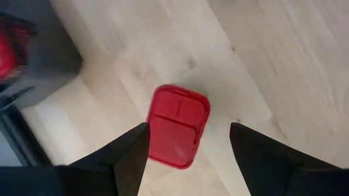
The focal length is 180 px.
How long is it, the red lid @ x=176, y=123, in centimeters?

6.4

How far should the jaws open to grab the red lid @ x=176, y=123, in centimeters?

4.6

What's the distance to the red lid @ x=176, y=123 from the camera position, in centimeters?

14.1

